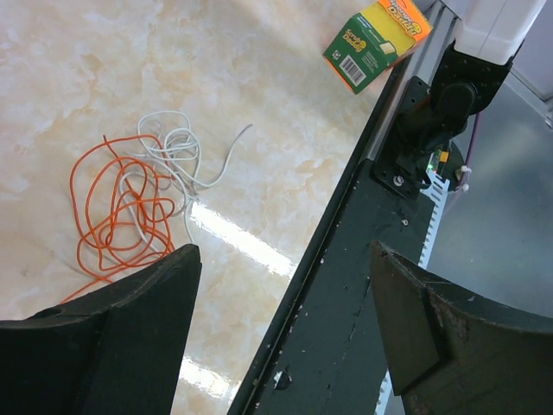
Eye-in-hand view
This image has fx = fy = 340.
### gripper close to the barcode: should it move right or left to back off?
left

### Which way — left or right — should the gripper slide to avoid the box at [381, 35]?
left

### Hey, if I nudge the gripper 230mm forward, are the fingertips going to end up past the box at [381, 35]?
Nope

